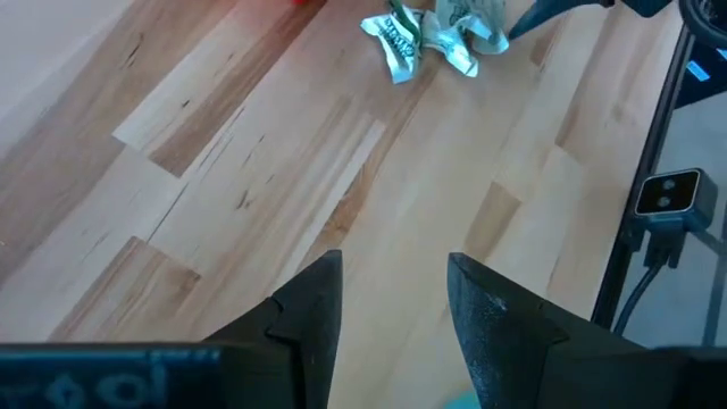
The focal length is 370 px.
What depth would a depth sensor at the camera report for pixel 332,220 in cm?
24.3
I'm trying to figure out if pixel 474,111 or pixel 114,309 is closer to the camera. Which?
pixel 114,309
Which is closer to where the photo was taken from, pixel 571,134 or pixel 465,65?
pixel 465,65
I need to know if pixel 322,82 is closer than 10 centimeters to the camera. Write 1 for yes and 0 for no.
0
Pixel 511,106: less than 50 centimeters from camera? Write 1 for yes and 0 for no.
1
